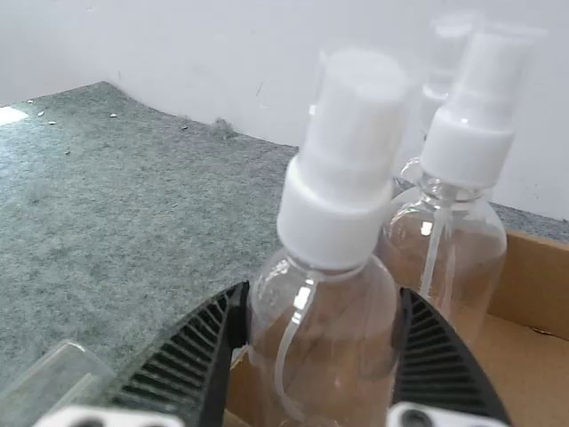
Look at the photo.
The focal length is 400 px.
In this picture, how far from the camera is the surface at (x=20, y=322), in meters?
0.210 m.
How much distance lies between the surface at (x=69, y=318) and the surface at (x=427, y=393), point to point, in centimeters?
Best guess: 19.9 cm.
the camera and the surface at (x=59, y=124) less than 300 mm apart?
Nope.
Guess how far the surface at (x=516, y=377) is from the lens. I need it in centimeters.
Its depth is about 19.2 cm.
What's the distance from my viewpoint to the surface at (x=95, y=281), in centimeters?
Roughly 24.0 cm from the viewpoint.
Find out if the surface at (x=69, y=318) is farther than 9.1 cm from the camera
Yep.
